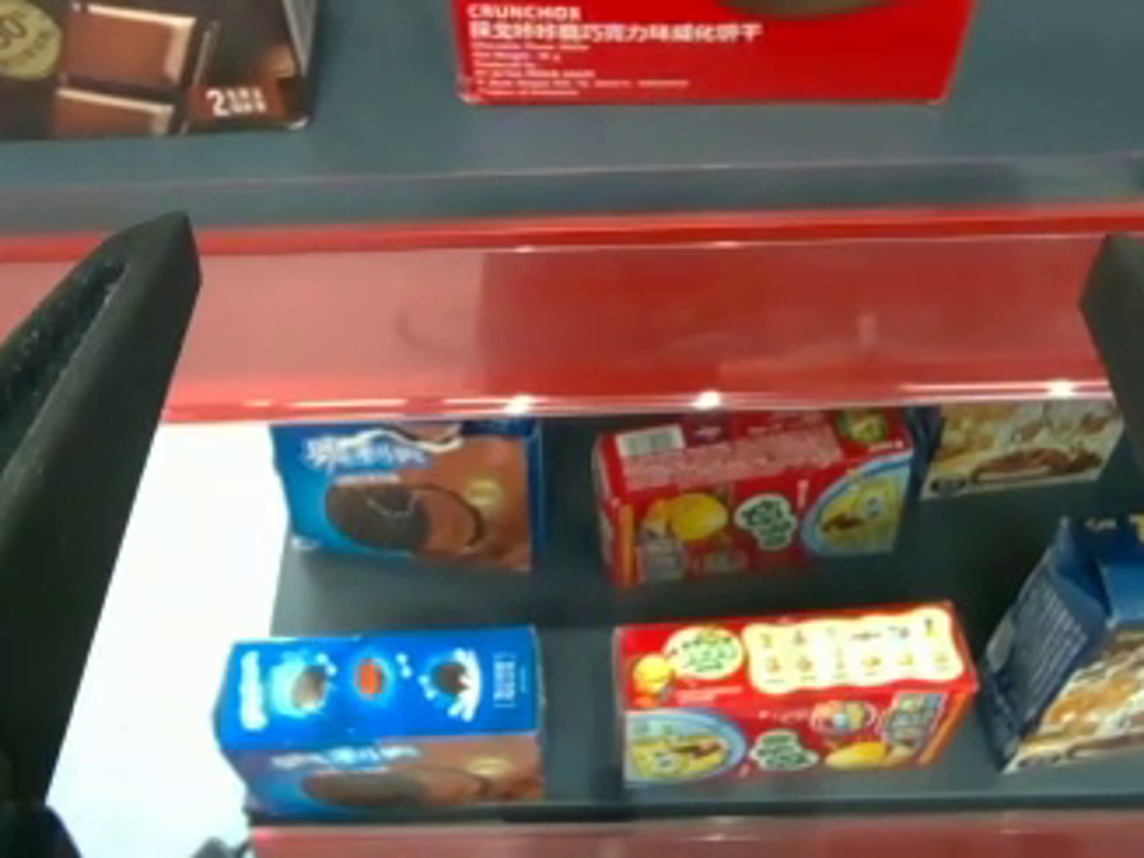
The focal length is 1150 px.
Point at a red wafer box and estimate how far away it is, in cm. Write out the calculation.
Pixel: (795, 695)
Edges: (623, 707), (975, 680)
Span in pixels = sqrt((975 - 623)^2 + (707 - 680)^2) = 353 px
Physical span: about 14.4 cm
Depth = focal length * physical span / span in pixels = 1150 * 14.4 / 353 = 46.9 cm
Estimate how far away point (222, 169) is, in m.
0.221
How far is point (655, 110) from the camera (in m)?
0.226
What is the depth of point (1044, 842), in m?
0.509
